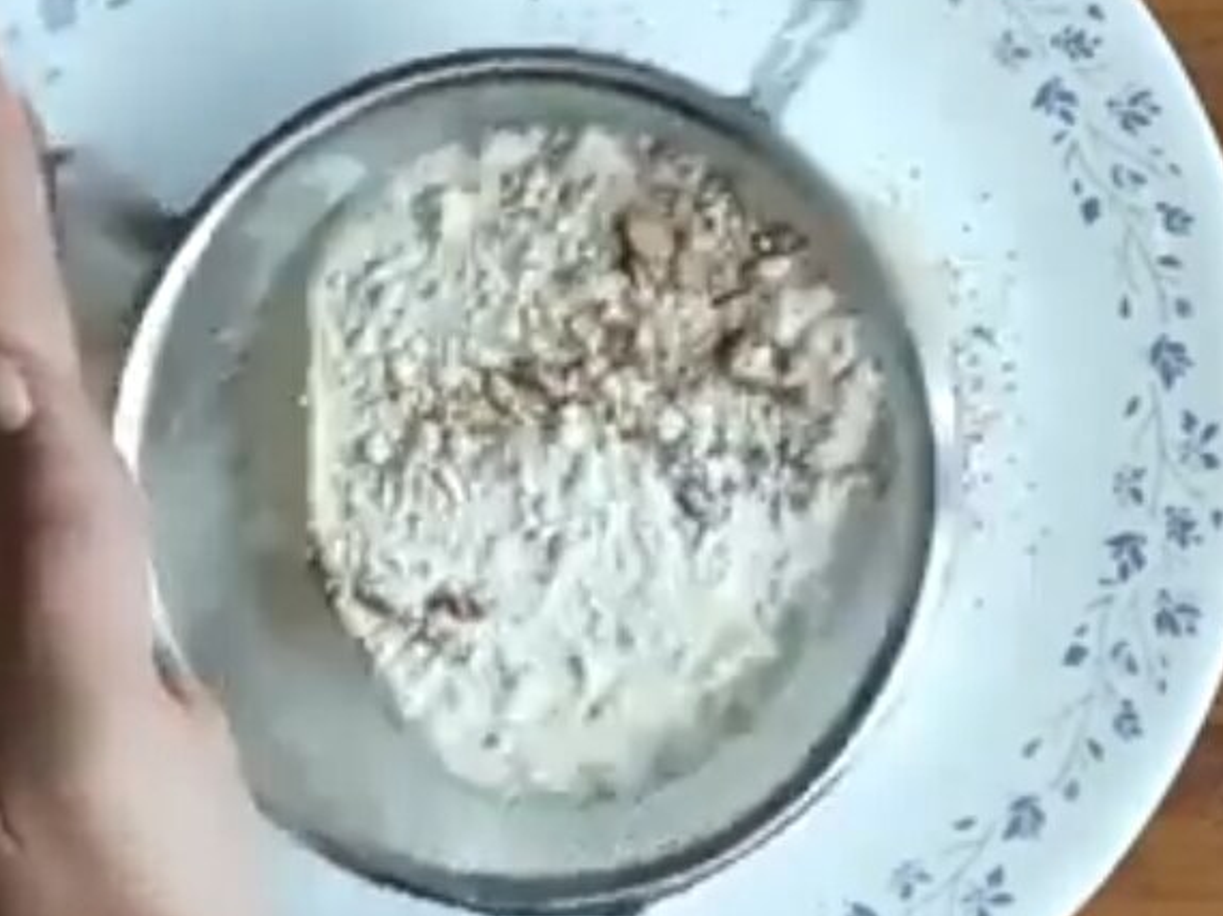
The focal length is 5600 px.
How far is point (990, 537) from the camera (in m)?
0.964
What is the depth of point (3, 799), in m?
0.889
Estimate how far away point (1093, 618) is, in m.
0.960
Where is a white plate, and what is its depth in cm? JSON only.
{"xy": [908, 114], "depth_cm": 96.6}
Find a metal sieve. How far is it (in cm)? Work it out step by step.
Pixel: (260, 548)
Edge pixels: (443, 61), (526, 908)
Apparent size = √((526 - 443)² + (908 - 61)²) = 851 px
Real size ≈ 14.4 cm
Depth = focal length × real size / apparent size = 5600 × 14.4 / 851 = 94.8 cm
